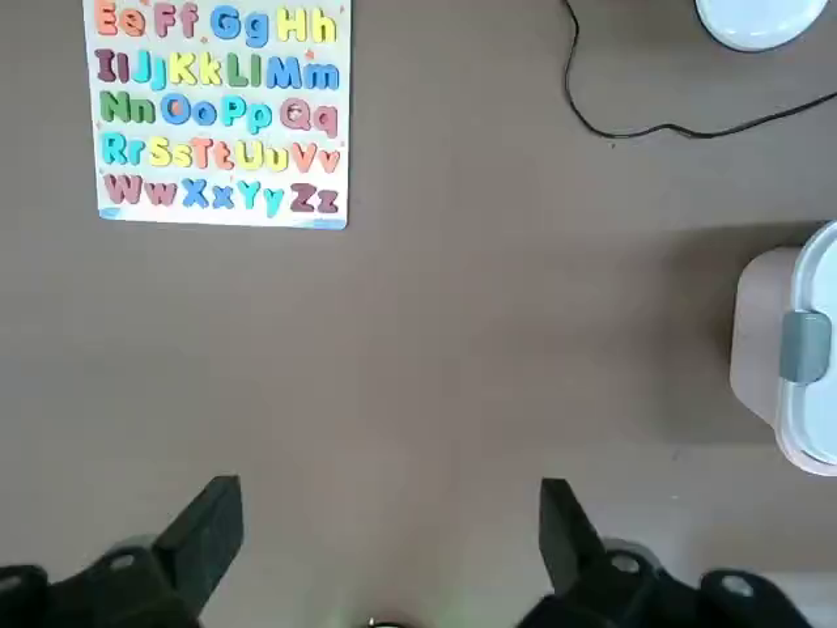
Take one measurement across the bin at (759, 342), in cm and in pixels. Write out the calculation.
True size ≈ 21.7 cm
Edges: (782, 247), (782, 453)
Size in the image = 453 - 247 = 206 px
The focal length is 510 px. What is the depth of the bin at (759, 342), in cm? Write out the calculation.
Depth = focal length * true size / size in the image = 510 * 21.7 / 206 = 53.7 cm
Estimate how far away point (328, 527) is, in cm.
68.9
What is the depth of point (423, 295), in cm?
61.6
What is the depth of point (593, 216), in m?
0.590
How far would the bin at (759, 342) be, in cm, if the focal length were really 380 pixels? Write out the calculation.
Depth = focal length * true size / size in the image = 380 * 21.7 / 206 = 40.0 cm
